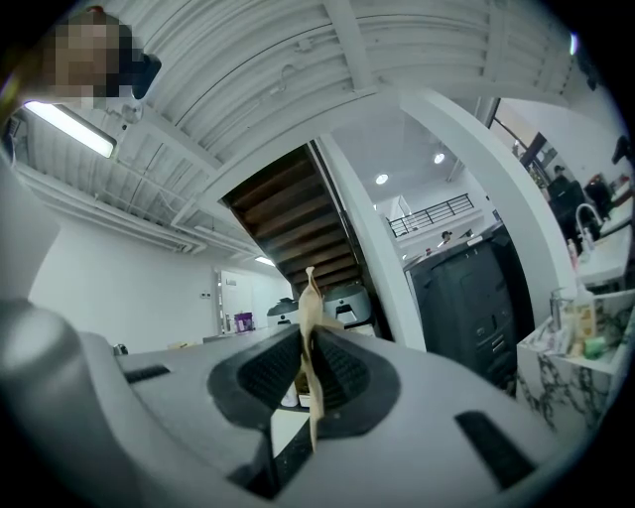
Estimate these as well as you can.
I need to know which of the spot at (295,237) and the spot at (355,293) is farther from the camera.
The spot at (295,237)
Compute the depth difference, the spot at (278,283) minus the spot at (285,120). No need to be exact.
Approximately 3.1 m
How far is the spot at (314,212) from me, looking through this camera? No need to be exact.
Approximately 1.9 m
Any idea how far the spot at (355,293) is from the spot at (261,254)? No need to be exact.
Approximately 2.2 m
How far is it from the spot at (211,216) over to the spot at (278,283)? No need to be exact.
Approximately 2.6 m
